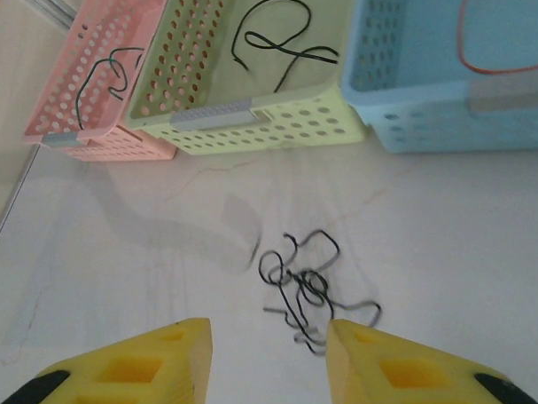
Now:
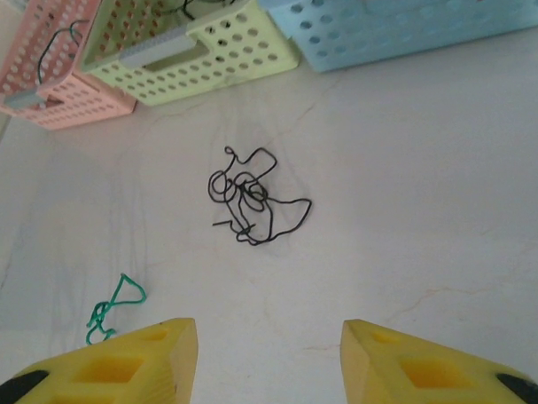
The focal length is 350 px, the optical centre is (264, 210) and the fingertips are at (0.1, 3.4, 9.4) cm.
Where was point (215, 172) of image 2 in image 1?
[267, 249]
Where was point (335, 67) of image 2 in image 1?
[410, 151]
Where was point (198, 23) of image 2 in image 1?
[265, 101]
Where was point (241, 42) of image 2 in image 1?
[308, 116]
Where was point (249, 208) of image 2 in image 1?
[306, 301]
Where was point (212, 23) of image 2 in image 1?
[281, 103]
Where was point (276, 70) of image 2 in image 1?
[340, 141]
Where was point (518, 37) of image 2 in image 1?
out of view
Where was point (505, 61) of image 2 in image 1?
out of view
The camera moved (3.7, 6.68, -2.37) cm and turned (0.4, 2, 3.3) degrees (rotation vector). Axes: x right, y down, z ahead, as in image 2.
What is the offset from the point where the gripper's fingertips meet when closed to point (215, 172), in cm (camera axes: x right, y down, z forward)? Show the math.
Same point in image 1: (267, 249)
Lens distortion: small
With the camera's turn undone = (267, 249) rotated by (-0.4, -2, -3.3) degrees = (257, 252)
Parallax in y = 252 - 172 = 80 px
Pixels from centre = 252 - 210 = 42 px
Depth = (focal length · move down - pixels from centre · move ahead) / parallax = (350 · 6.68 - 42 · (-2.37)) / 80 = (2338 - (-99.54)) / 80 = 2437.54 / 80 = 30.5 cm
Right of the camera = (x - centre x) · depth / focal length = (215 - 264) · 30.5 / 350 = -4.3 cm
Down from the camera = (y - centre y) · depth / focal length = (172 - 210) · 30.5 / 350 = -3.3 cm
Offset = (right, down, depth) - fingertips = (-4.3, -3.3, 30.5) - (0.1, 3.4, 9.4) = (-4.4, -6.7, 21.1) cm
Is that point where the fingertips would close? no
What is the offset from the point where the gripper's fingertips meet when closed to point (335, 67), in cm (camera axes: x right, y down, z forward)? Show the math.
Same point in image 1: (410, 151)
Lens distortion: small
With the camera's turn undone = (410, 151) rotated by (-0.4, -2, -3.3) degrees = (392, 146)
Parallax in y = 146 - 67 = 79 px
Pixels from centre = 146 - 210 = -64 px
Depth = (focal length · move down - pixels from centre · move ahead) / parallax = (350 · 6.68 - (-64) · (-2.37)) / 79 = (2338 - 151.68) / 79 = 2186.32 / 79 = 27.7 cm
Right of the camera = (x - centre x) · depth / focal length = (335 - 264) · 27.7 / 350 = 5.6 cm
Down from the camera = (y - centre y) · depth / focal length = (67 - 210) · 27.7 / 350 = -11.3 cm
Offset = (right, down, depth) - fingertips = (5.6, -11.3, 27.7) - (0.1, 3.4, 9.4) = (5.5, -14.7, 18.3) cm
Is that point where the fingertips would close? no
